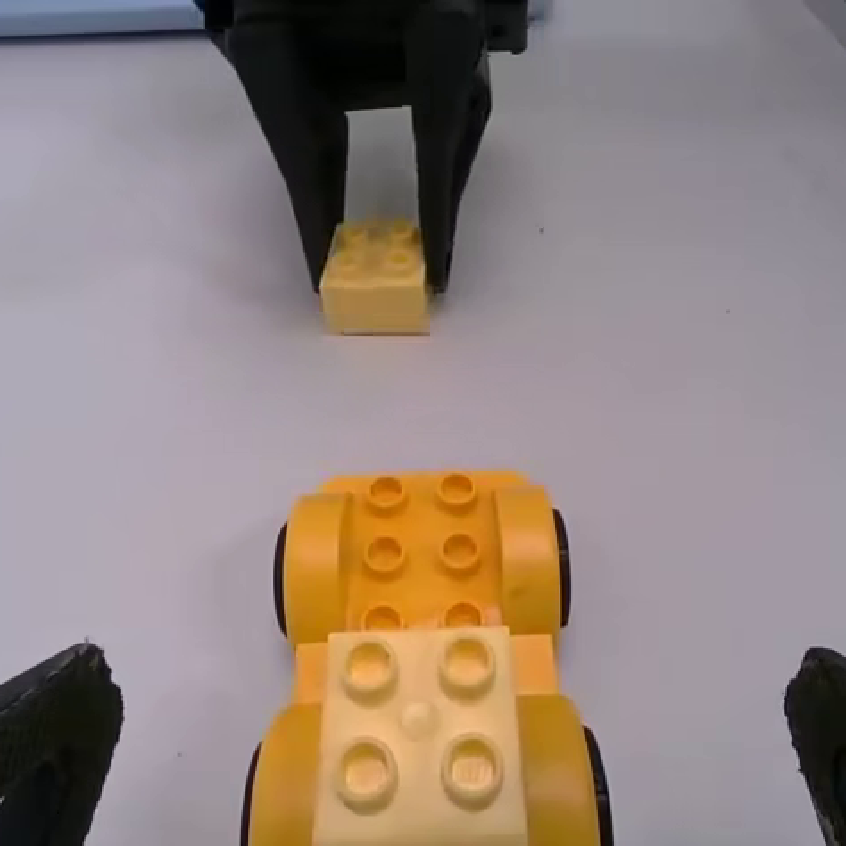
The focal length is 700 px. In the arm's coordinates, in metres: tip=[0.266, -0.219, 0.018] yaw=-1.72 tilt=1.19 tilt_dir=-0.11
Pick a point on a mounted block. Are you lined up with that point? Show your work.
Mounted block: at (422, 759)
Spot straight below the gripper: (460, 738)
Error right in the image ≈ -0.006 m
Error up in the image ≈ -0.003 m
Image right, in the arm's axes = (cos(yaw), sin(yaw)) = (cos(-1.72), sin(-1.72)) = (-0.149, -0.989)
Image up, in the arm's axes = (-sin(yaw), cos(yaw)) = (0.989, -0.149)
Move = error right * image right + error up * image up = -0.006 * (-0.149, -0.989) + (-0.003) * (0.989, -0.149) = (-0.002, 0.006) m
Target = tip + move = (0.266, -0.219) + (-0.002, 0.006) = (0.264, -0.213) m
Length of the move = sqrt((-0.002)^2 + 0.006^2) = 0.006 m
Lined up (within 0.02 m)? 0.006 < 0.02, so yes
